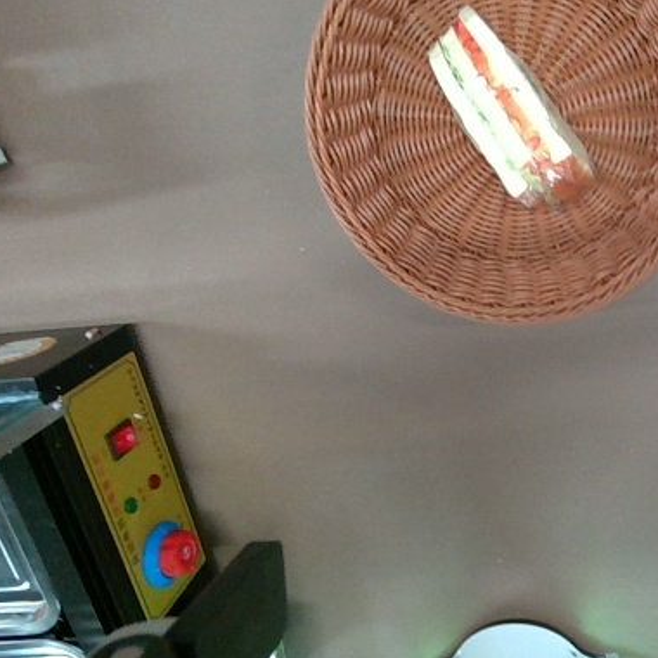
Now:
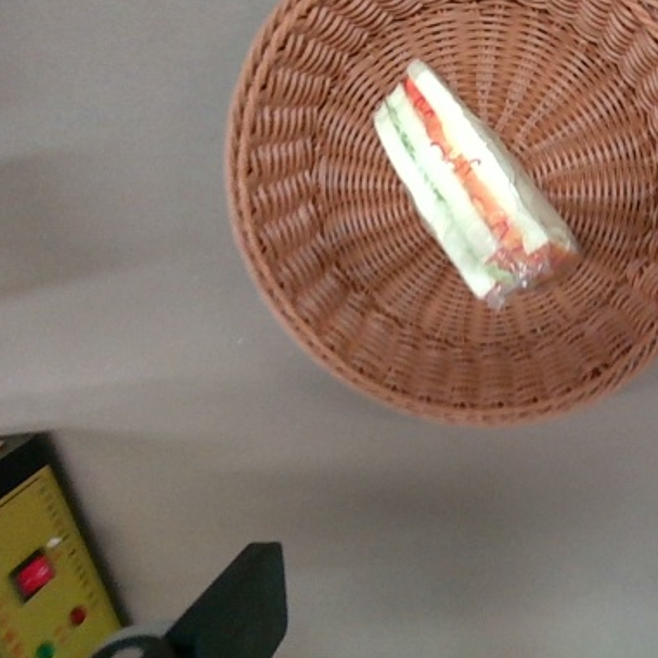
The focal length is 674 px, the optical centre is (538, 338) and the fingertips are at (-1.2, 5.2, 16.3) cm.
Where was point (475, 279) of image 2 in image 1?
[511, 183]
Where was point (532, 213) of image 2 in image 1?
[559, 134]
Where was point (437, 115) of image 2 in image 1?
[483, 51]
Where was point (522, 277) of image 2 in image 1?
[549, 185]
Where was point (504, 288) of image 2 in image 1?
[534, 193]
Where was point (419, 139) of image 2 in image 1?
[468, 71]
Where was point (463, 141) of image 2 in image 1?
[504, 72]
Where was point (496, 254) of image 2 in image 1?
[529, 162]
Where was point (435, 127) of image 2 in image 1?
[481, 61]
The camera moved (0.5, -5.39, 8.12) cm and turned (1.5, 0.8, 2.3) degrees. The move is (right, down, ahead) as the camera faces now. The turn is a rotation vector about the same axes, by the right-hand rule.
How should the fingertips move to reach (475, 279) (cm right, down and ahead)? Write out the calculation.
Same point in image 1: (511, 183)
Lens distortion: small
Without the rotation = (511, 183) rotated by (-1.5, -0.8, -2.3) degrees = (496, 203)
Shift in y = 203 - 279 = -76 px
Pixels from centre = 203 - 338 = -135 px
Depth = (focal length · move down - pixels from centre · move ahead) / shift = (674 · (-5.39) - (-135) · 8.12) / (-76) = (-3632.86 - (-1096.2)) / (-76) = -2536.66 / (-76) = 33.4 cm
Right of the camera = (x - centre x) · depth / focal length = (475 - 538) · 33.4 / 674 = -3.1 cm
Down from the camera = (y - centre y) · depth / focal length = (279 - 338) · 33.4 / 674 = -2.9 cm
Offset = (right, down, depth) - fingertips = (-3.1, -2.9, 33.4) - (-1.2, 5.2, 16.3) = (-1.9, -8.1, 17.1) cm
Between the fingers? no
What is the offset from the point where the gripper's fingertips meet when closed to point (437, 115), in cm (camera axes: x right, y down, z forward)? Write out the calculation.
Same point in image 1: (483, 51)
Lens distortion: small
Without the rotation = (483, 51) rotated by (-1.5, -0.8, -2.3) degrees = (463, 74)
Shift in y = 74 - 115 = -41 px
Pixels from centre = 74 - 338 = -264 px
Depth = (focal length · move down - pixels from centre · move ahead) / shift = (674 · (-5.39) - (-264) · 8.12) / (-41) = (-3632.86 - (-2143.68)) / (-41) = -1489.18 / (-41) = 36.3 cm
Right of the camera = (x - centre x) · depth / focal length = (437 - 538) · 36.3 / 674 = -5.4 cm
Down from the camera = (y - centre y) · depth / focal length = (115 - 338) · 36.3 / 674 = -12.0 cm
Offset = (right, down, depth) - fingertips = (-5.4, -12.0, 36.3) - (-1.2, 5.2, 16.3) = (-4.2, -17.2, 20.0) cm
Between the fingers? no
